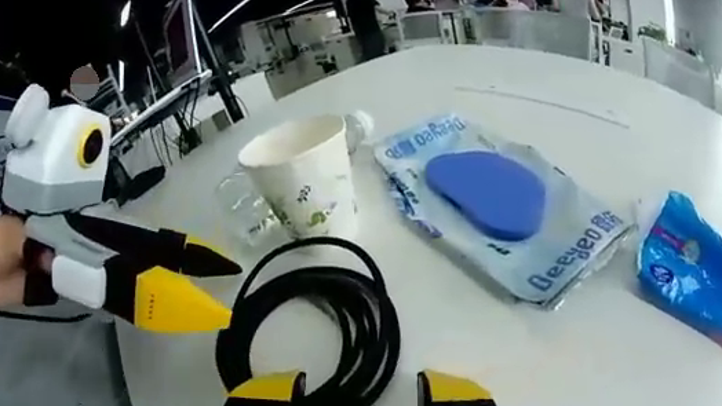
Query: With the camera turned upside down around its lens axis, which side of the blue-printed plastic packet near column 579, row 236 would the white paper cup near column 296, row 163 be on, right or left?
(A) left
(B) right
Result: B
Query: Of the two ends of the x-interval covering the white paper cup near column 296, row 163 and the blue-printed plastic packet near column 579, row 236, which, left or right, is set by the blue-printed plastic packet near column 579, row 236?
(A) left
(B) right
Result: B
